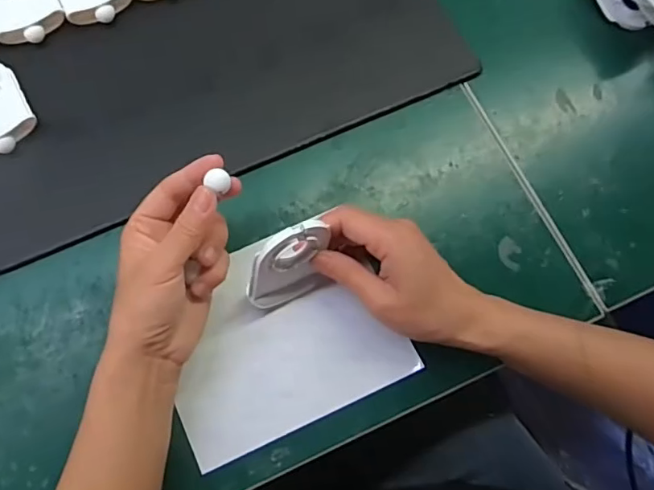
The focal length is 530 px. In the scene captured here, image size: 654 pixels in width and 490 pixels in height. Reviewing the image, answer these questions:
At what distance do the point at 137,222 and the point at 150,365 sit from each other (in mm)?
90

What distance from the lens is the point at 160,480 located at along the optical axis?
331 mm

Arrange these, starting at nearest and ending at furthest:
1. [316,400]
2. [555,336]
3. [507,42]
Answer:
[555,336] < [316,400] < [507,42]

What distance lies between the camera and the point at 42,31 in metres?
0.421

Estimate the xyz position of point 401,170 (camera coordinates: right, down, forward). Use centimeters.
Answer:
(5.9, -6.0, 43.6)

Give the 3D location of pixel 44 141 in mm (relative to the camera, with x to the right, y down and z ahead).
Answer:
(-229, -84, 409)

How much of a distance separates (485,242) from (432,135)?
99mm

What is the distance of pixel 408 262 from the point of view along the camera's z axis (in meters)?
0.343

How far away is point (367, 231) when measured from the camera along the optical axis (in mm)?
349

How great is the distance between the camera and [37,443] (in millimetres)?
352

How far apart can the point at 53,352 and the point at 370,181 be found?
0.274 meters

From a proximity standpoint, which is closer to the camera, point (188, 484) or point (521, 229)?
point (188, 484)

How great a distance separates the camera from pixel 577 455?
97.9cm

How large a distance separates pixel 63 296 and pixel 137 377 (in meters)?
0.118

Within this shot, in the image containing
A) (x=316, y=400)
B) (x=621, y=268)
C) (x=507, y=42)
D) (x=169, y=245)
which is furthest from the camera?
(x=507, y=42)

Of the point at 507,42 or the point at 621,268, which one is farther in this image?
the point at 507,42

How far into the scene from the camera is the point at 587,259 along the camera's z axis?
43.0 centimetres

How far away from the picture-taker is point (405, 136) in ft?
1.454

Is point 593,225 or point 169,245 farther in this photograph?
point 593,225

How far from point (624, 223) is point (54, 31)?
49.1cm

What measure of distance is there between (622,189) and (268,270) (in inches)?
11.65

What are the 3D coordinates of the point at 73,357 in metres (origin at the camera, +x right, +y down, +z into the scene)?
(-0.185, 0.082, 0.372)

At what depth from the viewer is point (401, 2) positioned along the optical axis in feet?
1.568
